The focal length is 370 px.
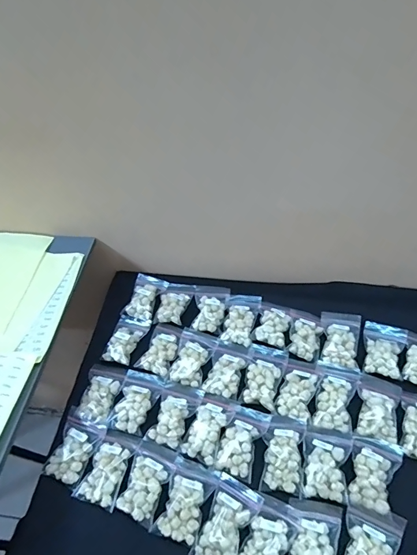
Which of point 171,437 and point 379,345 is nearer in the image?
point 171,437

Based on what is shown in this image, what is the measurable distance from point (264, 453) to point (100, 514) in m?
0.175

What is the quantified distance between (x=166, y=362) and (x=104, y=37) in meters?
0.341

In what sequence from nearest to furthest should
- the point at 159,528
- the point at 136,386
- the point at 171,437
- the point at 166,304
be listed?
the point at 159,528 < the point at 171,437 < the point at 136,386 < the point at 166,304

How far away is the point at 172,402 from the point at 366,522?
22.2 centimetres

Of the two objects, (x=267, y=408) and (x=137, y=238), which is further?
(x=137, y=238)

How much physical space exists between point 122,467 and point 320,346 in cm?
27.3

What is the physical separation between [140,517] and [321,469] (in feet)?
0.607

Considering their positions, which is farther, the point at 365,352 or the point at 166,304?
the point at 166,304

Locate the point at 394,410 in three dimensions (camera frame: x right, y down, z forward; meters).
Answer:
(0.206, 0.148, 0.409)

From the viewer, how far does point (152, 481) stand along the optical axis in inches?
14.66

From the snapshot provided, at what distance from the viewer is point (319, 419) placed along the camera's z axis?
40.9cm

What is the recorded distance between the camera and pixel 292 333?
1.563 feet

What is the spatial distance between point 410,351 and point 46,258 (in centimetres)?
48.7

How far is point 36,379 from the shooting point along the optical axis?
39.5 cm

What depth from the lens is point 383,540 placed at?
336mm

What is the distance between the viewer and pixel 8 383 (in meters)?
0.384

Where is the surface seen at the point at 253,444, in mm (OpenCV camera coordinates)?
(48, 178, 393)

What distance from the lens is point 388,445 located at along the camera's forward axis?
383 mm

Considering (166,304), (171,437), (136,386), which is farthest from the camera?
(166,304)

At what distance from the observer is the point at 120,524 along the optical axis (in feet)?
1.170

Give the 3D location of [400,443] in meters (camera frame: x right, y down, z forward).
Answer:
(0.205, 0.178, 0.394)

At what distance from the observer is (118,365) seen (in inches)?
18.34
